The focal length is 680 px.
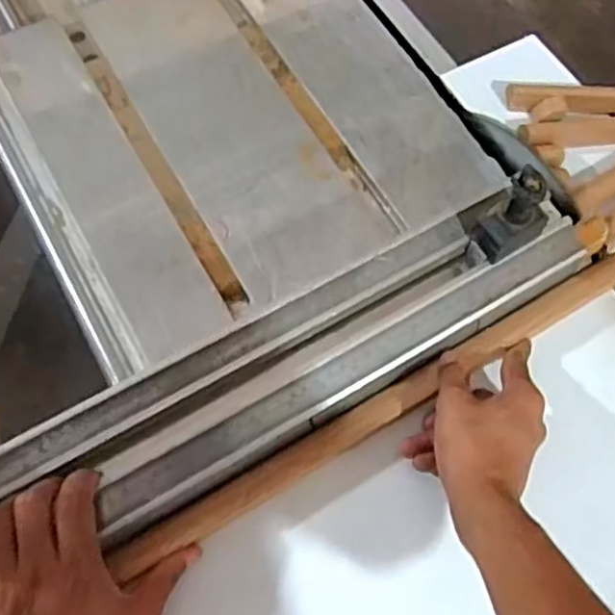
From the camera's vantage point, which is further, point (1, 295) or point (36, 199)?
point (1, 295)

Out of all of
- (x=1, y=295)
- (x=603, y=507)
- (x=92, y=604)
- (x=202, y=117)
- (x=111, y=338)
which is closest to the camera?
(x=92, y=604)

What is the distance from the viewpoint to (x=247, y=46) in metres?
0.672

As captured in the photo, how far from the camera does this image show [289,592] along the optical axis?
1.554 feet

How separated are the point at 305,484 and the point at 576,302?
0.259 meters

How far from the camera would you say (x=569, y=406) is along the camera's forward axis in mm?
522

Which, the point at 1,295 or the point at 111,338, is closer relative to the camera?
the point at 111,338

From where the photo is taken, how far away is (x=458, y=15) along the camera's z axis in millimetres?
692

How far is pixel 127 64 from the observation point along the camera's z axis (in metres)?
0.654

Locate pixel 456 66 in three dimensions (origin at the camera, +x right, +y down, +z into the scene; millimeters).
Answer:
(148, -239, 663)

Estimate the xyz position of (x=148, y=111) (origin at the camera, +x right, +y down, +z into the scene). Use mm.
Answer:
(-146, -181, 635)

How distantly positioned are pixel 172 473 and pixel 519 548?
21.9cm

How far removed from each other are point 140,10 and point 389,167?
305 mm

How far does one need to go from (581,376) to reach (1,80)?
0.586 metres

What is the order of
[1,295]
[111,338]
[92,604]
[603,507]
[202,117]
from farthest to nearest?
[1,295] > [202,117] > [111,338] > [603,507] > [92,604]

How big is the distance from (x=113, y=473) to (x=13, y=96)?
1.285 feet

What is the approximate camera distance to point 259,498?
0.483 m

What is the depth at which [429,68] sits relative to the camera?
658 mm

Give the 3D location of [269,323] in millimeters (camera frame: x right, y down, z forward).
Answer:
(-26, 11, 483)

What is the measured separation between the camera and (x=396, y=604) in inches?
18.50

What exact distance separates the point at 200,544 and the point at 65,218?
0.310 metres

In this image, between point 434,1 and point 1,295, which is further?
point 1,295

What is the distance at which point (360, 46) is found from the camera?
0.665 m
